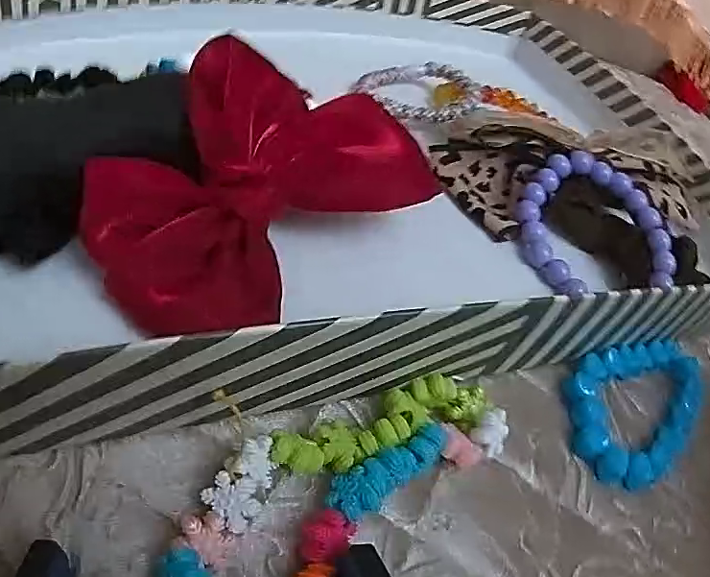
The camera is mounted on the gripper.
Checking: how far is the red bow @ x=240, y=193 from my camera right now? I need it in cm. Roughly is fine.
16 cm.
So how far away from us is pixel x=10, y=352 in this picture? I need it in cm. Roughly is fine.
13 cm.
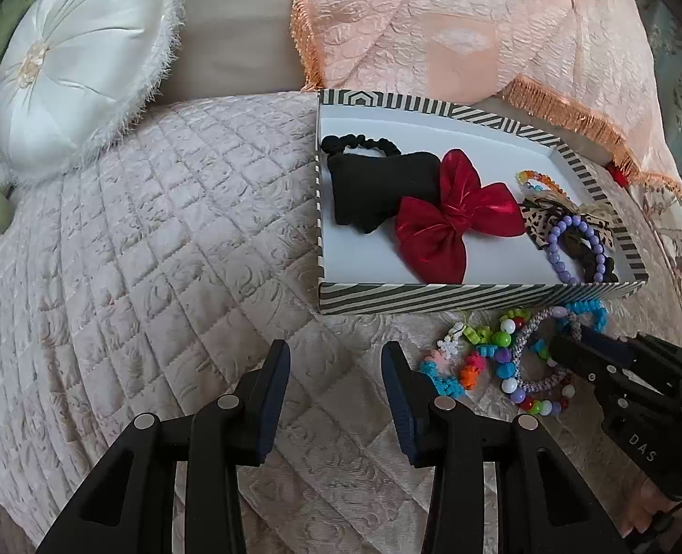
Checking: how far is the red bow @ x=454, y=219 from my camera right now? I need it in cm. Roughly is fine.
18 cm.
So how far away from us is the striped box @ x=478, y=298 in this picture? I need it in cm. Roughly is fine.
15 cm.
